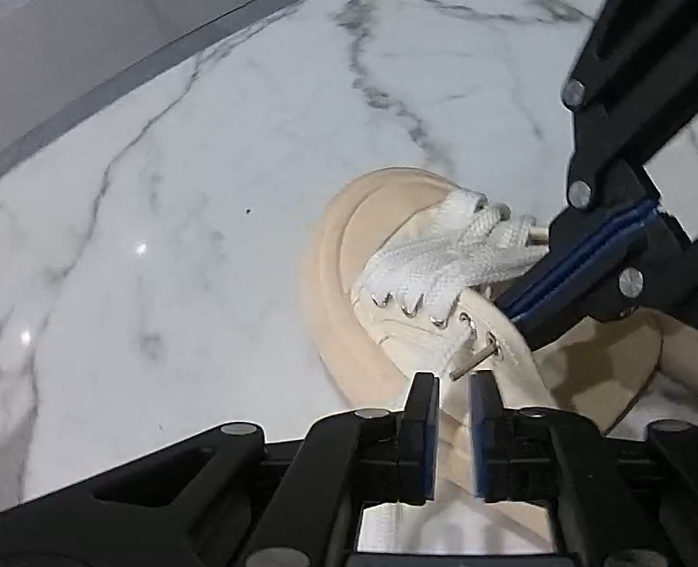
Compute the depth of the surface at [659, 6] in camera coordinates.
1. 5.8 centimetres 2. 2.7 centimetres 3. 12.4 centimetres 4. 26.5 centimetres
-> 3. 12.4 centimetres
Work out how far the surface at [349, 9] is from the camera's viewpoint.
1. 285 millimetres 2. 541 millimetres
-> 2. 541 millimetres
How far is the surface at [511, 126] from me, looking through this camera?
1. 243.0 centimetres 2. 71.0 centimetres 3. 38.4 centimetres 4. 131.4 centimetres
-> 3. 38.4 centimetres
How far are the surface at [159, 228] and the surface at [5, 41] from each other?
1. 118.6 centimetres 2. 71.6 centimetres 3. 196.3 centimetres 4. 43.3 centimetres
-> 1. 118.6 centimetres
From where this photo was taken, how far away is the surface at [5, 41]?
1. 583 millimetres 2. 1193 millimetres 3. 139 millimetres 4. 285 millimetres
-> 2. 1193 millimetres
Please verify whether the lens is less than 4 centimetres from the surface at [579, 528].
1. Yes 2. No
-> 2. No
